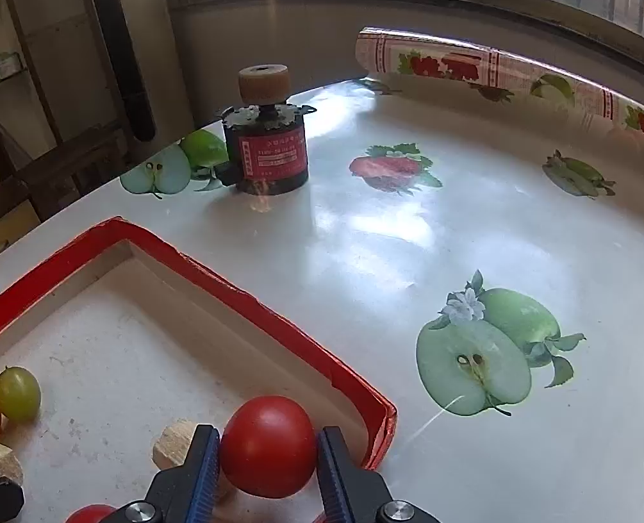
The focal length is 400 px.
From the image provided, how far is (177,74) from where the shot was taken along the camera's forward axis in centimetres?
167.2

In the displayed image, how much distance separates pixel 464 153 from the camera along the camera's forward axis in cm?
34.1

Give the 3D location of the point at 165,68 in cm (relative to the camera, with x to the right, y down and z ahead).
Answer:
(-68.3, -94.8, 160.5)

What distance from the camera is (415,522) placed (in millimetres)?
68

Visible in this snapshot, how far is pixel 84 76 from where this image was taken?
1512 mm

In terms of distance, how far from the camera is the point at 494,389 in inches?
6.43

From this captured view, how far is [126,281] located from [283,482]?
0.549 feet

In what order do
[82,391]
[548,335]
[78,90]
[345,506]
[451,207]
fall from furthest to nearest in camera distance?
[78,90] → [451,207] → [548,335] → [82,391] → [345,506]

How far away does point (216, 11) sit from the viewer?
4.971 ft

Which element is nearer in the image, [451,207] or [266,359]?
[266,359]

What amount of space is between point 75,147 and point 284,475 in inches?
62.37

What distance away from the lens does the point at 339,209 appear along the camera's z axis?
0.269 metres

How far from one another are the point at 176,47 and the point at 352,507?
6.700ft

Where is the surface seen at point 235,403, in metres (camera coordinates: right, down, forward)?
(-0.036, 0.060, 0.158)

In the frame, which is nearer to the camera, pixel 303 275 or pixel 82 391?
pixel 82 391

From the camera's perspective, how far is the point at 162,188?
0.289 meters

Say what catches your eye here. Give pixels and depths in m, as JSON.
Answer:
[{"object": "tomato", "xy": [267, 447], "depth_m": 0.103}]

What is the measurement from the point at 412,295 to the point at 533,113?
1.081 ft
